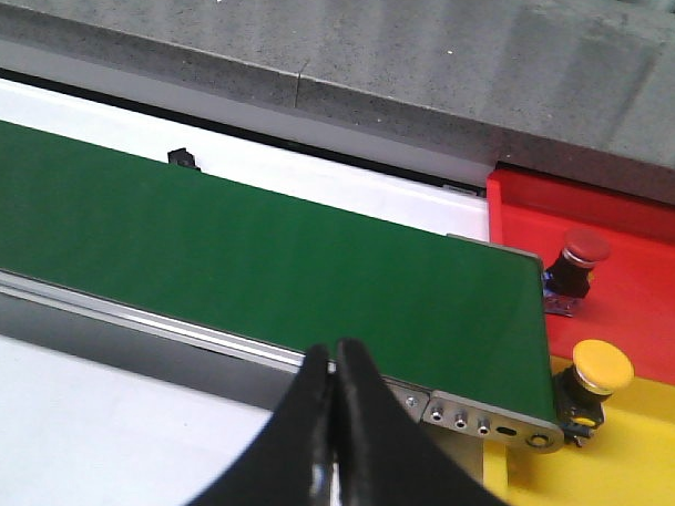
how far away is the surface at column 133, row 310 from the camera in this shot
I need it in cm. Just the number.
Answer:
33.8
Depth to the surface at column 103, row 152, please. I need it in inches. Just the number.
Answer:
17.4
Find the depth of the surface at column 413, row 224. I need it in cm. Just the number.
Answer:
55.8
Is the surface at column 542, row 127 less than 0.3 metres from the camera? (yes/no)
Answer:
no
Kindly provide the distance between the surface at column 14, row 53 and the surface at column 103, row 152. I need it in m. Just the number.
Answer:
0.286
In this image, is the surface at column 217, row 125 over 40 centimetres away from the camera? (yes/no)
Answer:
yes
